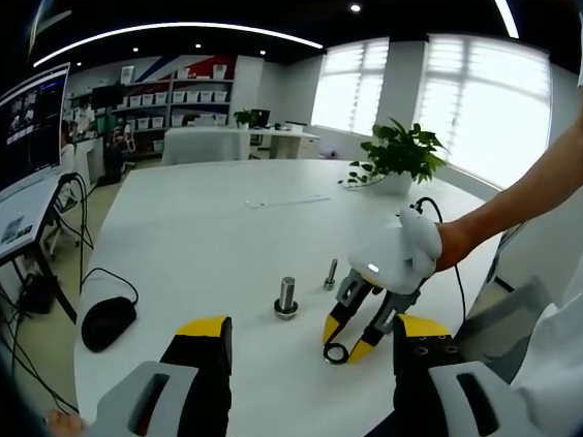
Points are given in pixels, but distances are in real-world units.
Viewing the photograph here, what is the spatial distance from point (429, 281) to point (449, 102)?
2.79 m

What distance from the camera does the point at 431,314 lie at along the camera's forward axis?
1.040 feet

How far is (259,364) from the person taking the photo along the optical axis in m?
0.23

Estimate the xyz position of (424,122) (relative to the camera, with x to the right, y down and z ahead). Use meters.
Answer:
(1.758, -1.316, 2.337)

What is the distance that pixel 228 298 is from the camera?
32.5 cm

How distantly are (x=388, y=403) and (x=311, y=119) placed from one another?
4.86 m

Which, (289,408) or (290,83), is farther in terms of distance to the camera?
(290,83)

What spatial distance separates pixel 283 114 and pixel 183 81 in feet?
8.91

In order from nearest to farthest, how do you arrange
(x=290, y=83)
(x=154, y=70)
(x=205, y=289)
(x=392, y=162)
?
(x=205, y=289) → (x=392, y=162) → (x=154, y=70) → (x=290, y=83)

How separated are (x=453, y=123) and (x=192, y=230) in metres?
2.94

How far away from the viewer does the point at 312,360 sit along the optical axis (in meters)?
0.24

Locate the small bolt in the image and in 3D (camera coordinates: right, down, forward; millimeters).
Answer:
(331, 274), at (67, 95, 358)

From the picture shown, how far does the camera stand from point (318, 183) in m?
0.94

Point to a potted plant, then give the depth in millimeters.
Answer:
[399, 157], 888 millimeters

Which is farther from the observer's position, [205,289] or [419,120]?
[419,120]

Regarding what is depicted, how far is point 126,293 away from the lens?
0.919 ft

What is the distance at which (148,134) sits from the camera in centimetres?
369.9

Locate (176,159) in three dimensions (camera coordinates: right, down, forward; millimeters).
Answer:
(-613, -312, 1014)

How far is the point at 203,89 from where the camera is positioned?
13.125ft
